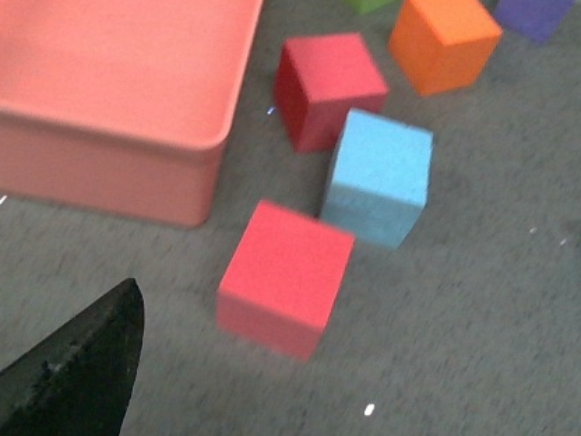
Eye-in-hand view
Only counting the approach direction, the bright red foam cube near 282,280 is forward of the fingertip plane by 16 cm.
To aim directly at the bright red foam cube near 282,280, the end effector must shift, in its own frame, down.
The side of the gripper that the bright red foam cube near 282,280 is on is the left.
